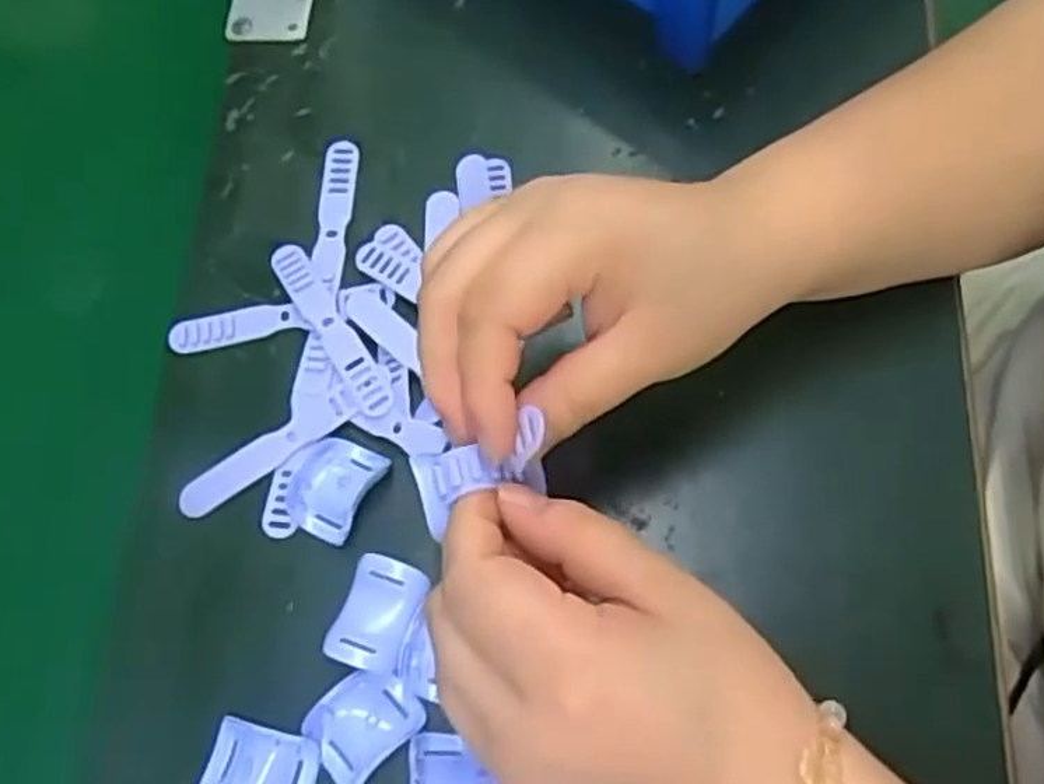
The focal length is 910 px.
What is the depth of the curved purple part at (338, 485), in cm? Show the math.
Edge pixels: (359, 445), (306, 532)
Actual size ≈ 4.0 cm
Size in the image = √((359 - 306)² + (532 - 445)²) = 102 px
Depth = focal length × actual size / size in the image = 910 × 4.0 / 102 = 35.7 cm
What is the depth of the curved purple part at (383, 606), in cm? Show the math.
Edge pixels: (398, 561), (354, 668)
Actual size ≈ 4.2 cm
Size in the image = √((398 - 354)² + (668 - 561)²) = 116 px
Depth = focal length × actual size / size in the image = 910 × 4.2 / 116 = 32.9 cm
